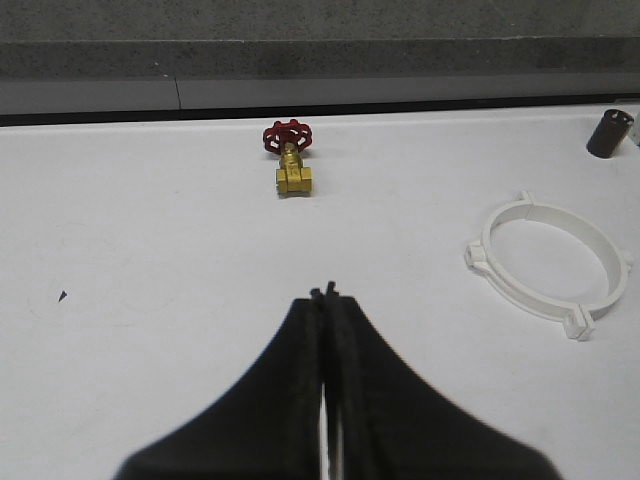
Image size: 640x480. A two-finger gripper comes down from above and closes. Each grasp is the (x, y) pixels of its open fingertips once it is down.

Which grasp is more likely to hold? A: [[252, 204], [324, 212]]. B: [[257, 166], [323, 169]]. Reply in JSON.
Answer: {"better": "B", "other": "misses"}

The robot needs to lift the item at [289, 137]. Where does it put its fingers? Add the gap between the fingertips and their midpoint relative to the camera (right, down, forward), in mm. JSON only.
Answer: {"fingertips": [[268, 163], [310, 162]], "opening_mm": 44, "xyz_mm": [-32, -56, 501]}

